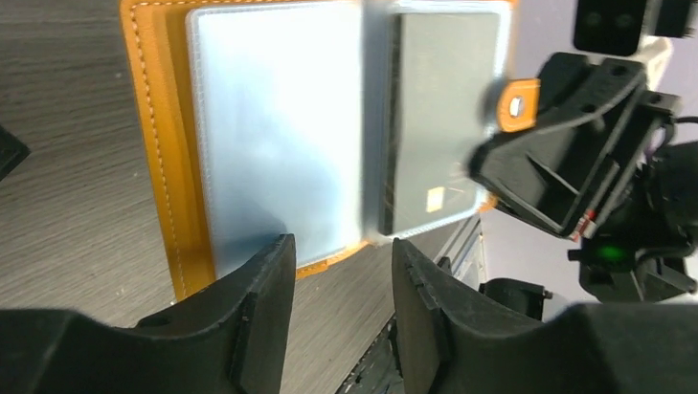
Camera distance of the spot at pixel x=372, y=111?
Around 14.5 centimetres.

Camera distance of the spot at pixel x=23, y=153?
Around 16.1 centimetres.

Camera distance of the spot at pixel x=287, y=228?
Around 14.1 centimetres.

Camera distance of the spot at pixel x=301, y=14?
Around 11.9 centimetres.

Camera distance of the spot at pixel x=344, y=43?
Around 13.0 centimetres.

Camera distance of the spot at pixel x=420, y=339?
Around 8.7 centimetres.

